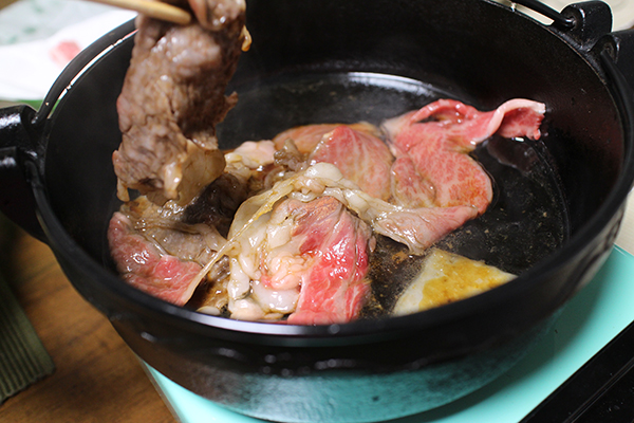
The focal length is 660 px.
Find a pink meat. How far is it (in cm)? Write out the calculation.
Location: (451, 150)
Endpoints: (392, 182), (542, 104)
Size in pixels = √((542 - 392)² + (182 - 104)²) = 169 px
Real size ≈ 7.8 cm
Distance = focal length · real size / size in pixels = 660 · 7.8 / 169 = 30.5 cm
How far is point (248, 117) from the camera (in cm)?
33.8
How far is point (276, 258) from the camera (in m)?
0.25
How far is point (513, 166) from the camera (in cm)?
30.1
